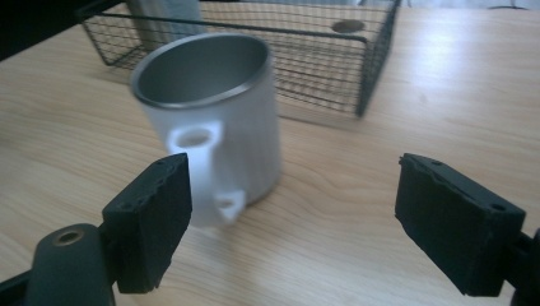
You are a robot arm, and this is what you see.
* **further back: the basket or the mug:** basket
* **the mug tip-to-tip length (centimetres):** 13
